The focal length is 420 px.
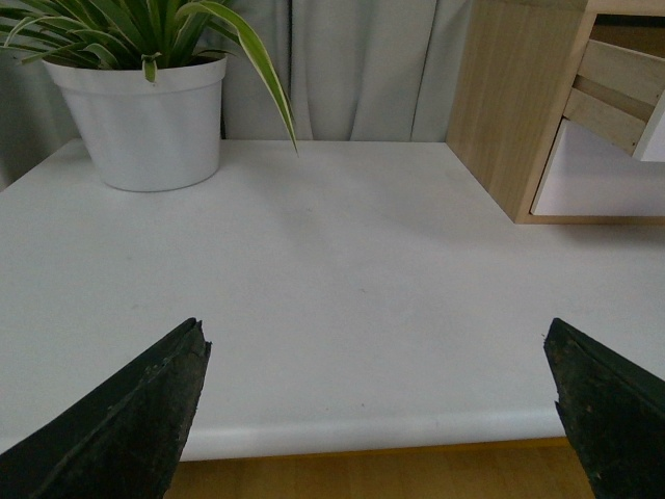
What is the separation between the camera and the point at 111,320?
297 millimetres

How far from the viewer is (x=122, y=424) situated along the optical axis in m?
0.066

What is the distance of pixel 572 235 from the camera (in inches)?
16.99

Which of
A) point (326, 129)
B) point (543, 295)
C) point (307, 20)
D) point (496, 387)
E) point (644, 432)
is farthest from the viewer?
point (326, 129)

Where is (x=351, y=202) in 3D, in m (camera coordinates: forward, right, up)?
(0.473, 0.022, 0.060)

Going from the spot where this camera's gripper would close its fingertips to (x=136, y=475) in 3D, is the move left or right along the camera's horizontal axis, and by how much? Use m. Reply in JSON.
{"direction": "left", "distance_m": 0.045}

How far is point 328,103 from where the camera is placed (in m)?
0.604

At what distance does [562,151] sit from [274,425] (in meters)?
0.354

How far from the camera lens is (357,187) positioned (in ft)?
1.660

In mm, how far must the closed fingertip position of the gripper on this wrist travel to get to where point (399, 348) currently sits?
195

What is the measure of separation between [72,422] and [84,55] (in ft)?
1.345

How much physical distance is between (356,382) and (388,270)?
12.8 cm

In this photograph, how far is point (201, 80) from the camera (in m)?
0.416

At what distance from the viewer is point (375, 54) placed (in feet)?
1.813

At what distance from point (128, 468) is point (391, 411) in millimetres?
196

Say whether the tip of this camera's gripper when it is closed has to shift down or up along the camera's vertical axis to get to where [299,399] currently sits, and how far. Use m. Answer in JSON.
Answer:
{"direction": "down", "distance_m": 0.068}

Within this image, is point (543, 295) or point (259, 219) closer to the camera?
point (543, 295)

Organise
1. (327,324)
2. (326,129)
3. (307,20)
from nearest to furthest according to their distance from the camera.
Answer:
(327,324), (307,20), (326,129)

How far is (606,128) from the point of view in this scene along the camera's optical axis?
324 mm

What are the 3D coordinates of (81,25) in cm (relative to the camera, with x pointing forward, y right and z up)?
(34.6, -21.1, 19.3)

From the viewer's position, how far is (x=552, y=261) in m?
0.390

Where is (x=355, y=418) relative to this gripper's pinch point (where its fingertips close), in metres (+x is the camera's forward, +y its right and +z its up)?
(0.137, 0.003, -0.076)

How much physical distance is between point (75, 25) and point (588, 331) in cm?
48.6

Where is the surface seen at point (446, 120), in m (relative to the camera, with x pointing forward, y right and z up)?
(0.634, 0.175, 0.207)

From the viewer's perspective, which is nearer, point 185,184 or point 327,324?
point 327,324

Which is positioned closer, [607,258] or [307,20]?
[607,258]

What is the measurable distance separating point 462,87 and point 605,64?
0.884ft
